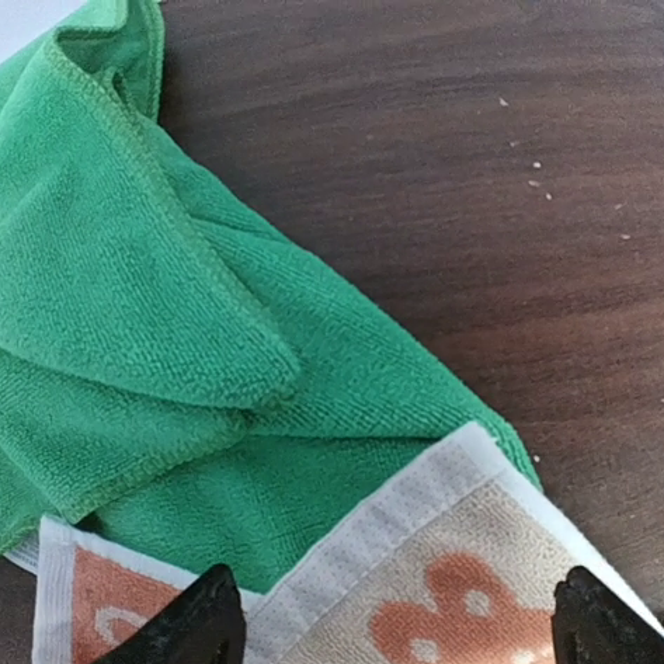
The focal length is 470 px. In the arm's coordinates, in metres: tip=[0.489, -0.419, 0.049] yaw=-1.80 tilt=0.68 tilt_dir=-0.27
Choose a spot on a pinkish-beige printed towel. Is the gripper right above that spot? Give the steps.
Pinkish-beige printed towel: at (433, 581)
Going straight down, the gripper lands at: (396, 581)
Gap right in the image ≈ 0.009 m
Gap up in the image ≈ -0.001 m
Image right, in the arm's axes = (cos(yaw), sin(yaw)) = (cos(-1.80), sin(-1.80)) = (-0.227, -0.974)
Image up, in the arm's axes = (-sin(yaw), cos(yaw)) = (0.974, -0.227)
Move = gap right × image right + gap up × image up = 0.009 × (-0.227, -0.974) + (-0.001) × (0.974, -0.227) = (-0.003, -0.009) m
New position = tip + move = (0.489, -0.419) + (-0.003, -0.009) = (0.486, -0.428) m
Distance to move = √((-0.003)² + (-0.009)²) = 0.009 m
Lined up (within 0.02 m)? 0.009 < 0.02, so yes
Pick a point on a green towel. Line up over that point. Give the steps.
Green towel: at (159, 372)
Going straight down, the gripper lands at: (396, 581)
Gap right in the image ≈ -0.056 m
Gap up in the image ≈ 0.048 m
Image right, in the arm's axes = (cos(yaw), sin(yaw)) = (cos(-1.80), sin(-1.80)) = (-0.227, -0.974)
Image up, in the arm's axes = (-sin(yaw), cos(yaw)) = (0.974, -0.227)
Move = gap right × image right + gap up × image up = -0.056 × (-0.227, -0.974) + 0.048 × (0.974, -0.227) = (0.059, 0.044) m
New position = tip + move = (0.489, -0.419) + (0.059, 0.044) = (0.548, -0.375) m
Distance to move = √(0.059² + 0.044²) = 0.074 m
Already lined up (within 0.02 m)? 0.074 ≥ 0.02, so no
